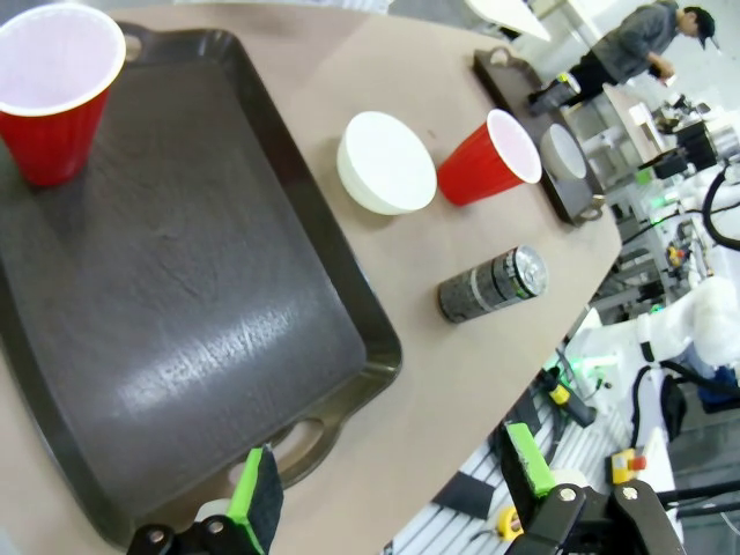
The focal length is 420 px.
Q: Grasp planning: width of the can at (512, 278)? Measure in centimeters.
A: about 5.0 centimeters
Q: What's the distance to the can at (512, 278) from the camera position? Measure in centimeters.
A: about 36.8 centimeters
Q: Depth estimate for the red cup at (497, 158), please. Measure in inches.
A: about 17.0 inches
